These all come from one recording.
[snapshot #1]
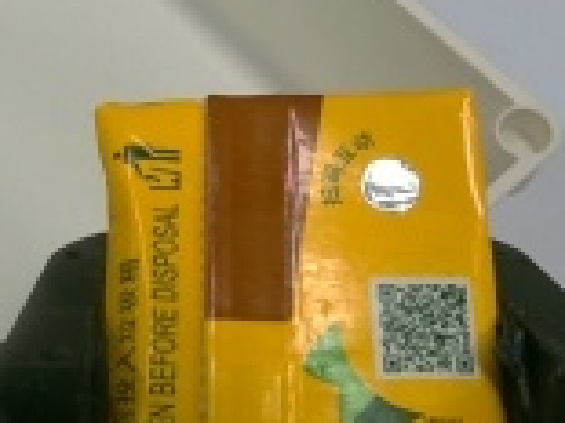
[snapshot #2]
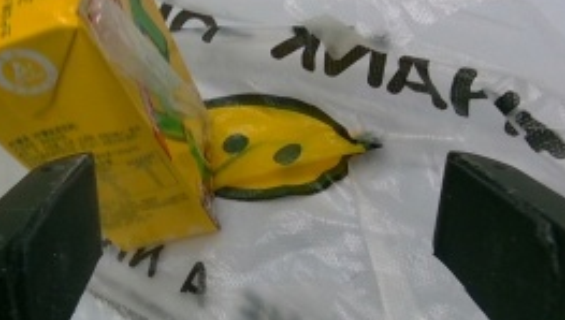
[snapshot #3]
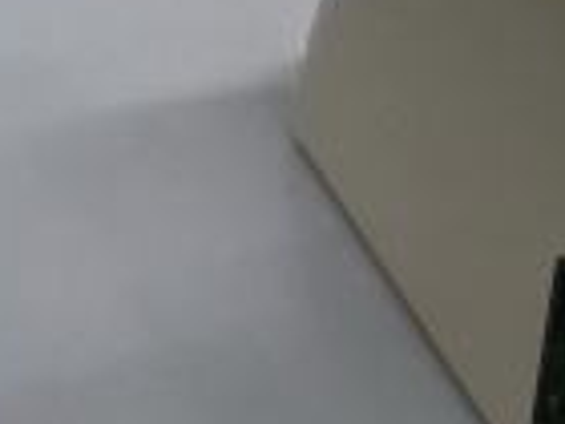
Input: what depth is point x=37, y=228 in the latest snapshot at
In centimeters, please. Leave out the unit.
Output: 16.7
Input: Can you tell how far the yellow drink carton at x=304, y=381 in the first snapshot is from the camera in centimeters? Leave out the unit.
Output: 8.2
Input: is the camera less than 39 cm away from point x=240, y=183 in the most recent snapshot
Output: Yes.
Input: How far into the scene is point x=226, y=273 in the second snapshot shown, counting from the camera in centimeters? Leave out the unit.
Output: 17.3
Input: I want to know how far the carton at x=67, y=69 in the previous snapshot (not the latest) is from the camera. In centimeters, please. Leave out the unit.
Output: 10.5
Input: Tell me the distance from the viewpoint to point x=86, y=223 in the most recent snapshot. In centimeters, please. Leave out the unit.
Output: 17.0
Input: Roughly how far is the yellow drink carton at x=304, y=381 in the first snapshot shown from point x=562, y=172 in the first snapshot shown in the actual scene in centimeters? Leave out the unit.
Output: 26.8
